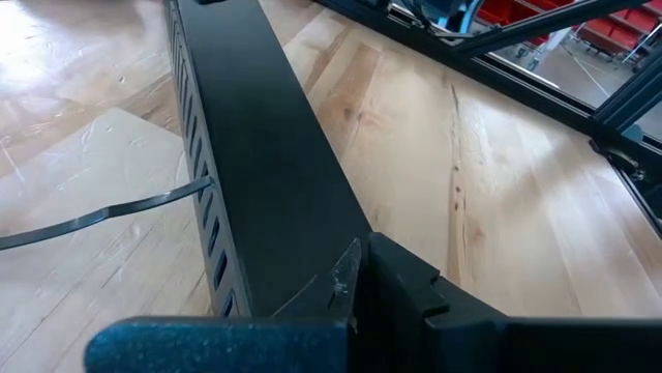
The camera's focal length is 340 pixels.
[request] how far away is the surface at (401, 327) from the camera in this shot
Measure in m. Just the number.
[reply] 0.071
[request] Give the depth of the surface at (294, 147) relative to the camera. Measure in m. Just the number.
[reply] 0.156
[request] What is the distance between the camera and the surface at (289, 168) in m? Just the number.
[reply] 0.147
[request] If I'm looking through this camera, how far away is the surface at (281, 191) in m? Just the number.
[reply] 0.138
